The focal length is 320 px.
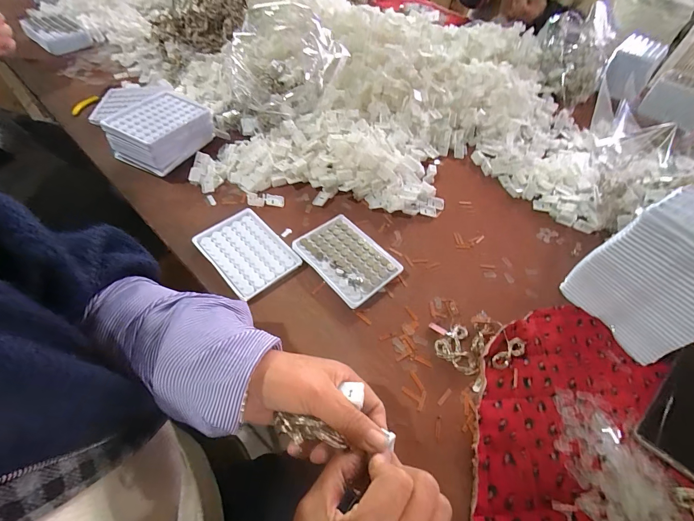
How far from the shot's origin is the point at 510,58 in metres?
0.80

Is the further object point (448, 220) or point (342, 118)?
point (342, 118)

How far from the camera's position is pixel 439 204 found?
541mm

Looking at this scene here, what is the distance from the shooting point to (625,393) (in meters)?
0.37

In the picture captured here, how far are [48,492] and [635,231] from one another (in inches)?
21.71

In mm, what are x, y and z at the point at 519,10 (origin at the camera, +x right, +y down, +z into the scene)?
(639, -923, 1185)

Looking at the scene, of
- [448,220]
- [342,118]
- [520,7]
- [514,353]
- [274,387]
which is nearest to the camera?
[274,387]

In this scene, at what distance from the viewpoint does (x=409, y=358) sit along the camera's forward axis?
1.236ft

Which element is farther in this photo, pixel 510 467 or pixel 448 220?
pixel 448 220

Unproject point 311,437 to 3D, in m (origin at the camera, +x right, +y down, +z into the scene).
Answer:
(-0.027, 0.137, 0.247)

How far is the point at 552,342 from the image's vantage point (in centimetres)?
39.7

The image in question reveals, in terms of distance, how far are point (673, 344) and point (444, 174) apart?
401 mm

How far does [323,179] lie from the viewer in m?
0.52

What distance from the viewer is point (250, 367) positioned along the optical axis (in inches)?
9.61

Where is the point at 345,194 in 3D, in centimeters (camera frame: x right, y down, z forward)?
(-0.2, -11.0, 53.4)

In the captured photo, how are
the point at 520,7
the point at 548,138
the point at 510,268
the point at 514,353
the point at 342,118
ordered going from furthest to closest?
the point at 520,7 > the point at 548,138 > the point at 342,118 > the point at 510,268 > the point at 514,353

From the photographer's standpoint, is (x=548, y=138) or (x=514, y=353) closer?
(x=514, y=353)

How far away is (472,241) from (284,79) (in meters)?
0.45

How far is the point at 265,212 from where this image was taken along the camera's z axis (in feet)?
1.63

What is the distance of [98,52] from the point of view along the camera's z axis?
0.78 m

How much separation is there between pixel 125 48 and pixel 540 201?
101.2 centimetres

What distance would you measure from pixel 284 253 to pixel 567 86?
0.87 m

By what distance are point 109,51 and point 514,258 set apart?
3.346 ft
